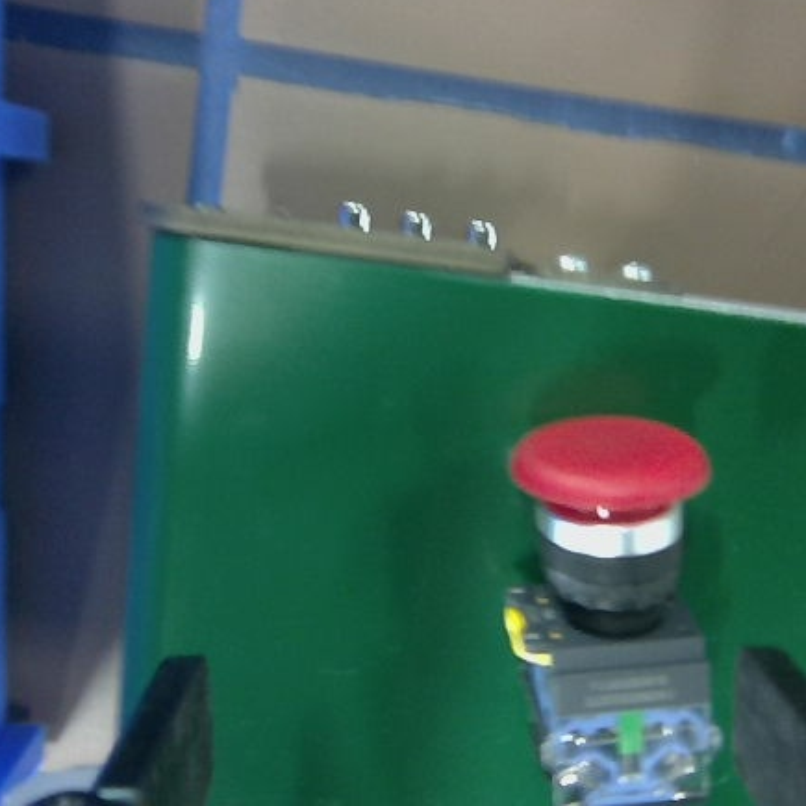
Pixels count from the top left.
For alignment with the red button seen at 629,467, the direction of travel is right.
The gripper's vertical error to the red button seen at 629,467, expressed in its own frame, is 3.3 cm up.
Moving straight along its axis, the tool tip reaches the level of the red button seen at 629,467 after 2.6 cm.
